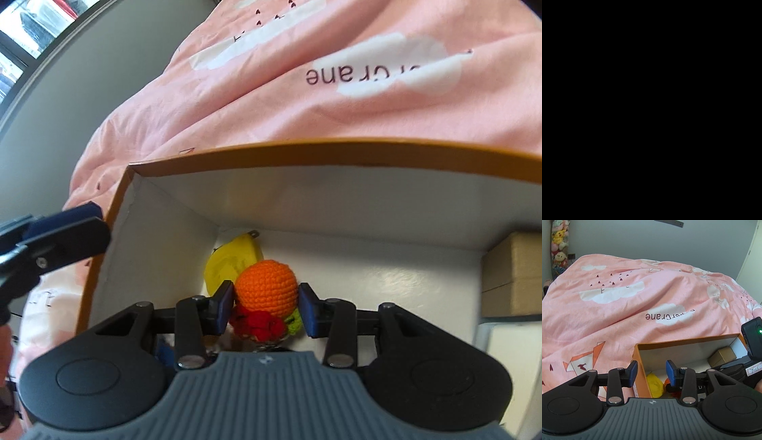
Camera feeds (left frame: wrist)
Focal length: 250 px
Please tell me whether the yellow toy seen at (x=230, y=262) or pixel (x=473, y=181) is farther from the camera.
Options: pixel (x=473, y=181) | the yellow toy seen at (x=230, y=262)
the yellow toy seen at (x=230, y=262)
Which is closer to the camera if you compare pixel (x=93, y=336) and pixel (x=192, y=325)?
Options: pixel (x=192, y=325) | pixel (x=93, y=336)
pixel (x=93, y=336)
Tell which is farther away: pixel (x=259, y=15) or the orange crochet ball seen at (x=266, y=286).
Options: pixel (x=259, y=15) | the orange crochet ball seen at (x=266, y=286)
pixel (x=259, y=15)
Which is the closer of the two, pixel (x=457, y=79) or pixel (x=350, y=22)?
Options: pixel (x=350, y=22) | pixel (x=457, y=79)
pixel (x=457, y=79)
How far apart are the yellow toy seen at (x=230, y=262) and the orange crochet ball seen at (x=266, y=286) in real space, point to point?
Options: 7.0 cm | 4.0 cm
7.0 cm
Quick sanity check: pixel (x=292, y=299) more than 30 cm out from the camera?
Options: No | Yes
No
What's the length of the vector from pixel (x=473, y=181) to pixel (x=93, y=336)?
Options: 14.0 cm | 62.7 cm | 23.1 cm | 38.0 cm
14.0 cm
